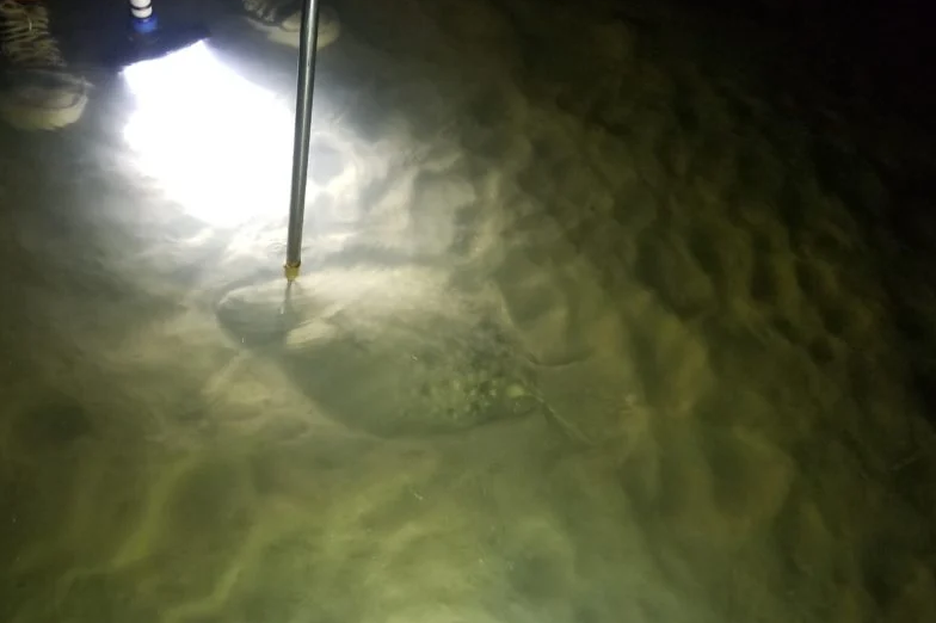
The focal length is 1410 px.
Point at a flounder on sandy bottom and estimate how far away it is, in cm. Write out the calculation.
Location: (386, 350)
Opposite edges: (219, 304), (536, 390)
Span in pixels = sqrt((536 - 219)**2 + (390 - 304)**2) = 328 px
Physical span ~ 42.0 cm
Depth = focal length * physical span / span in pixels = 1410 * 42.0 / 328 = 180.5 cm
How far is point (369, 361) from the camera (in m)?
1.78
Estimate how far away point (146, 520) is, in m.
1.63
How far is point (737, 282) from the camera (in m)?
1.92
